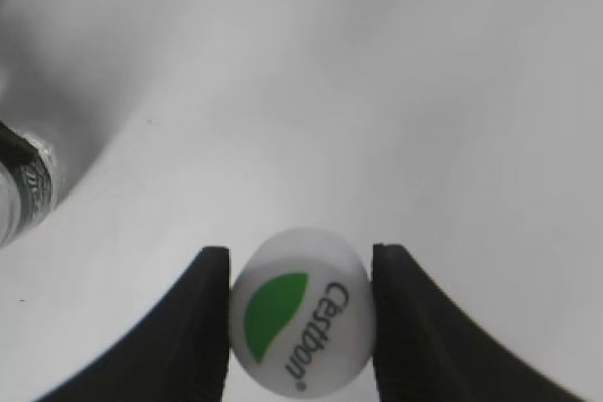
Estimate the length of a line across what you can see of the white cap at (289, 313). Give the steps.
Physical size ≈ 2.8 cm
Edge pixels: (230, 313), (374, 313)
Apparent size = 374 − 230 = 144 px
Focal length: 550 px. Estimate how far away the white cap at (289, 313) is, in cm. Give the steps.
Depth = focal length × physical size ÷ apparent size = 550 × 2.8 ÷ 144 = 10.7 cm
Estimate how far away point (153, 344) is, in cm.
8.1
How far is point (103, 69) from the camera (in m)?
0.309
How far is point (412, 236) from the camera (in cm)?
33.1
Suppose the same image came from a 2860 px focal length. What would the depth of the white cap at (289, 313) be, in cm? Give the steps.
Depth = focal length × physical size ÷ apparent size = 2860 × 2.8 ÷ 144 = 55.6 cm
